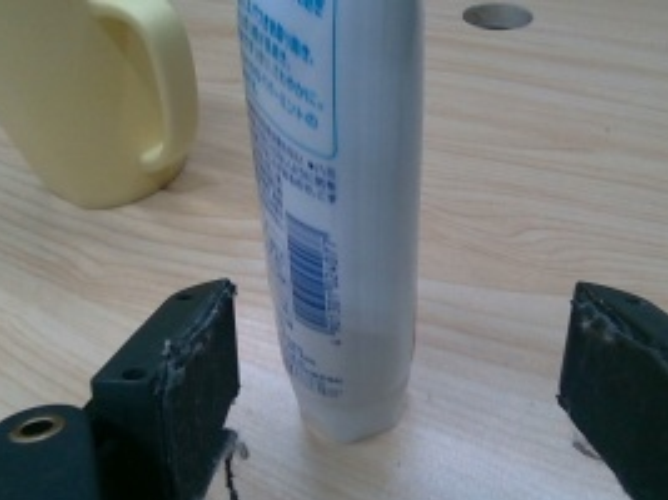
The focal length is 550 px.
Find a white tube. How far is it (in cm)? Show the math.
Position in the image: (341, 226)
Opposite edges: (263, 221), (419, 221)
Size in the image = 419 − 263 = 156 px
True size ≈ 3.4 cm
Distance = focal length × true size ÷ size in the image = 550 × 3.4 ÷ 156 = 12.0 cm
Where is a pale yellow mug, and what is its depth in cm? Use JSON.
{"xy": [71, 86], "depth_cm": 20.6}
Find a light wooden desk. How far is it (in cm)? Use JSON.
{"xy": [639, 161], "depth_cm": 26.6}
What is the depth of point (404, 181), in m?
0.108
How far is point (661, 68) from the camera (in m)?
0.327
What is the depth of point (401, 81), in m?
0.094
